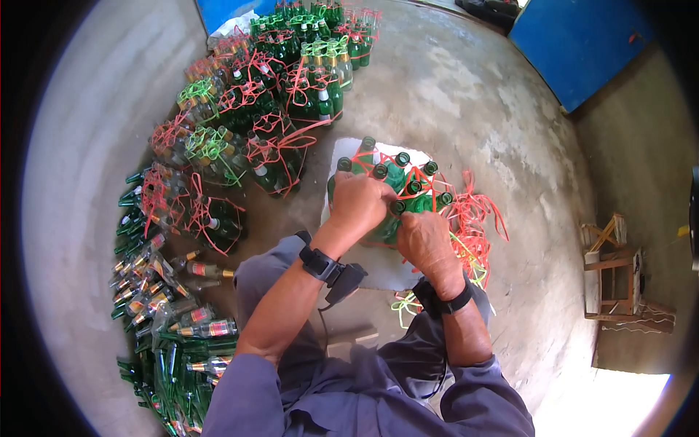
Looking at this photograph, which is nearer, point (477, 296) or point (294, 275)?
point (294, 275)

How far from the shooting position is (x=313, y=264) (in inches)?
11.97

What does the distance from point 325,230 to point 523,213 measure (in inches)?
45.28

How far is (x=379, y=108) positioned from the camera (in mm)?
1000

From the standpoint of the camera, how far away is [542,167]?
1138 millimetres

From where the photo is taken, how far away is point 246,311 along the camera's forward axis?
1.025 feet

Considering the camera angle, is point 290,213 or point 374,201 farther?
point 290,213

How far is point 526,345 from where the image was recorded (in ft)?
2.744

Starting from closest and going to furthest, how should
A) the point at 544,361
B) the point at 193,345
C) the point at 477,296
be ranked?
1. the point at 477,296
2. the point at 193,345
3. the point at 544,361

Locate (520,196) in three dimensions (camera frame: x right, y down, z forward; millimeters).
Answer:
(860, -124, 1018)

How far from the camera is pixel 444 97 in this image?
110.6 centimetres

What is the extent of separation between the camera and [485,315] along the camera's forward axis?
36.1 cm

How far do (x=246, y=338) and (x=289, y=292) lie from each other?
9.6 centimetres

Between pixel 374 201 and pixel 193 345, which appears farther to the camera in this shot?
pixel 193 345

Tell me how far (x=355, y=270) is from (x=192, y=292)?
837mm

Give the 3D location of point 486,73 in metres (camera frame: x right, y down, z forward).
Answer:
(0.912, -1.091, 1.237)

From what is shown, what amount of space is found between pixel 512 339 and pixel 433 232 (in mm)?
1028

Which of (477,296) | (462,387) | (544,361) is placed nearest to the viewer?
(462,387)

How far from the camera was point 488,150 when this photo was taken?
3.459 ft

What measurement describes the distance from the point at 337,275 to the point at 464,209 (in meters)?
0.796

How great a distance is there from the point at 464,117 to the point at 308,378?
1340mm

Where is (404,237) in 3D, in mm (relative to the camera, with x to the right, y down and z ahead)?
(61, 28, 339)

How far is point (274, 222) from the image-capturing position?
83.7cm
